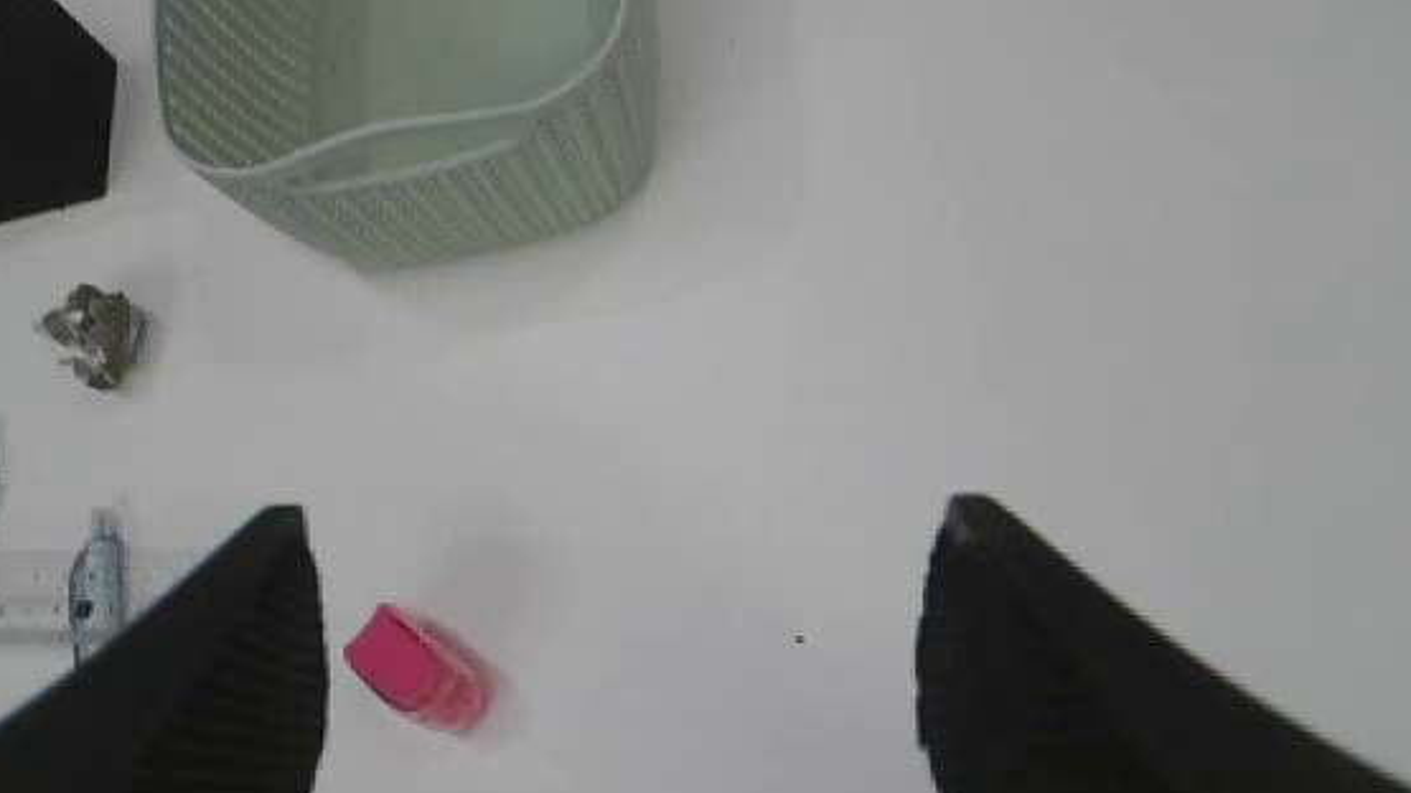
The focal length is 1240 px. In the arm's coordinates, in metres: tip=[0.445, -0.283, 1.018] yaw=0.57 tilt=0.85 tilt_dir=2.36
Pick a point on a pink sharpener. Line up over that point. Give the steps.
Pink sharpener: at (420, 664)
Going straight down, the gripper lands at: (816, 707)
Gap right in the picture: about -0.103 m
Gap up in the picture: about 0.011 m
Picture right, in the arm's axes = (cos(yaw), sin(yaw)) = (cos(0.57), sin(0.57)) = (0.842, 0.540)
Picture up, in the arm's axes = (-sin(yaw), cos(yaw)) = (-0.540, 0.842)
Move = gap right * picture right + gap up * picture up = -0.103 * (0.842, 0.540) + 0.011 * (-0.540, 0.842) = (-0.093, -0.046) m
New position = tip + move = (0.445, -0.283) + (-0.093, -0.046) = (0.352, -0.329) m
Distance to move = sqrt((-0.093)^2 + (-0.046)^2) = 0.104 m
Lined up before the move (within 0.02 m)? 0.104 >= 0.02, so no
